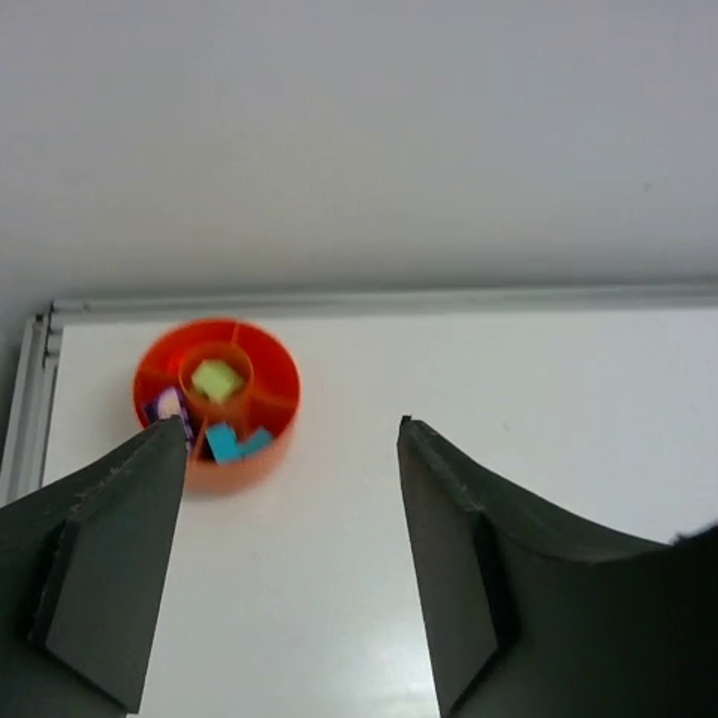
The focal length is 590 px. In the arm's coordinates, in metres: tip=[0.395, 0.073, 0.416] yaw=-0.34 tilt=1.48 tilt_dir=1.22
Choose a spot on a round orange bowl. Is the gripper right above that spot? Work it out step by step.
Round orange bowl: pixel (287, 392)
Where the gripper would land: (265, 662)
Offset right in the picture ≈ 0.012 m
Offset up in the picture ≈ 0.210 m
Picture right, in the arm's axes = (cos(yaw), sin(yaw)) = (cos(-0.34), sin(-0.34)) = (0.943, -0.333)
Picture up, in the arm's axes = (-sin(yaw), cos(yaw)) = (0.333, 0.943)
Move = offset right × picture right + offset up × picture up = 0.012 × (0.943, -0.333) + 0.210 × (0.333, 0.943) = (0.081, 0.194) m
Target = tip + move = (0.395, 0.073) + (0.081, 0.194) = (0.476, 0.267) m
Length of the move = √(0.081² + 0.194²) = 0.210 m
Lined up (within 0.02 m)? 0.210 ≥ 0.02, so no
